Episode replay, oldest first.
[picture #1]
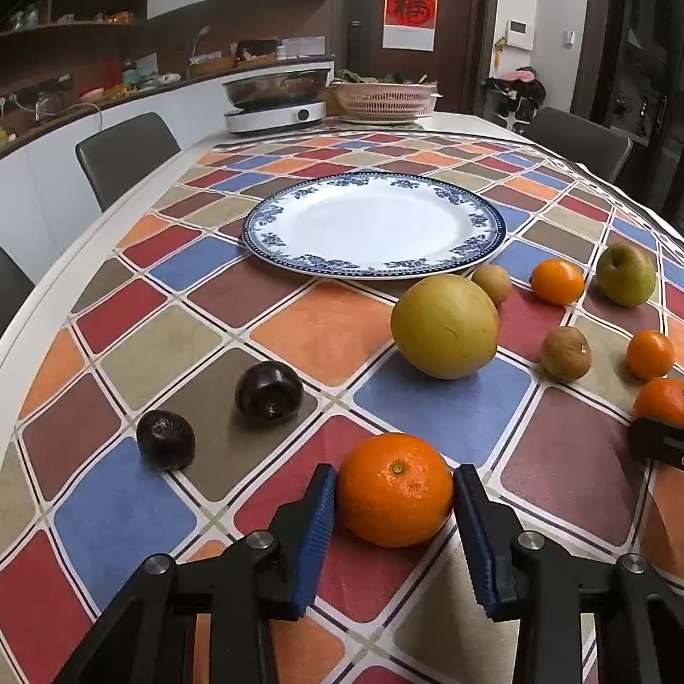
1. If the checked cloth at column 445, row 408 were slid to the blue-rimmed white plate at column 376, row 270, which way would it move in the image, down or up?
up
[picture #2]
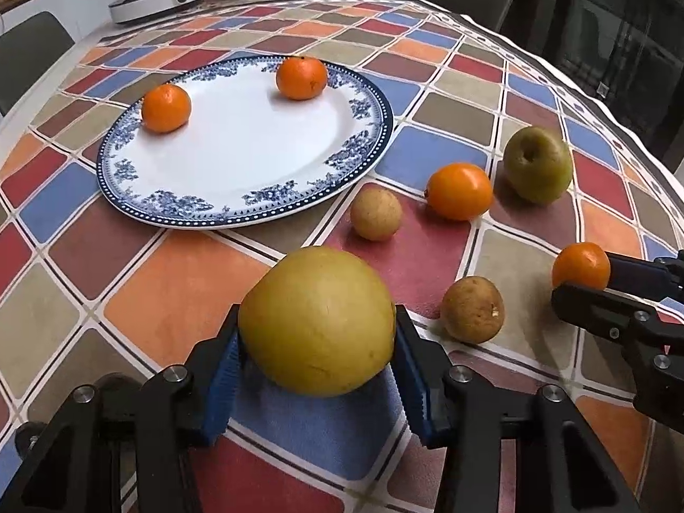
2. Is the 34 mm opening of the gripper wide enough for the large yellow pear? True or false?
False.
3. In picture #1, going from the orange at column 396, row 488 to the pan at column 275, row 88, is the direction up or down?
up
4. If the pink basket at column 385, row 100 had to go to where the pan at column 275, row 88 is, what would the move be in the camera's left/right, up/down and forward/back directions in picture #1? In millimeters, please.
left by 236, up by 23, back by 55
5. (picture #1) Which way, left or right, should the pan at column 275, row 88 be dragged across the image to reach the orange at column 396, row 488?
right
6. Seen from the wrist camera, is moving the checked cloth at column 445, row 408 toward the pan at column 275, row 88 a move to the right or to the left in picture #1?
left
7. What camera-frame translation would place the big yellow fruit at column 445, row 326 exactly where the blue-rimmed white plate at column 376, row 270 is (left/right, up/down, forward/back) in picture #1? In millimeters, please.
left by 33, up by 47, forward by 68
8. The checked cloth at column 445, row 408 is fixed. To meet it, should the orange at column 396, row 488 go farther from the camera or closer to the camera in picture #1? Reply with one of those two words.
farther
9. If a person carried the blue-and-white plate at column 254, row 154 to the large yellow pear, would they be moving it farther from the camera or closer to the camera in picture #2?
closer
